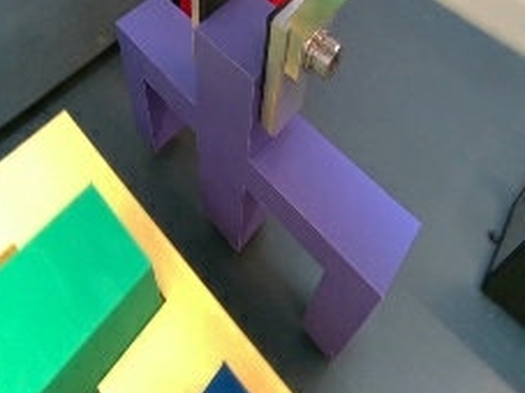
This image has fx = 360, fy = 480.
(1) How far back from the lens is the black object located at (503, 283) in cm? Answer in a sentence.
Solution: In this image, the depth of the black object located at (503, 283) is roughly 18.9 centimetres.
